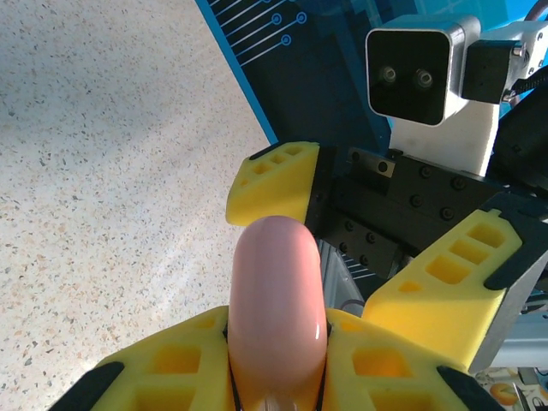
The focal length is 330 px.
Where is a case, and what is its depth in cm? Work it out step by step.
Pixel: (276, 300)
Edge pixels: (276, 217), (276, 389)
Size in pixels = 389 - 217 = 172 px
Actual size ≈ 3.6 cm
Distance from the camera = focal length * actual size / size in pixels = 330 * 3.6 / 172 = 6.9 cm
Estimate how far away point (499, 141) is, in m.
0.189
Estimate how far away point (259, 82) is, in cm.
62.6
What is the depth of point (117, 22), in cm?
34.5
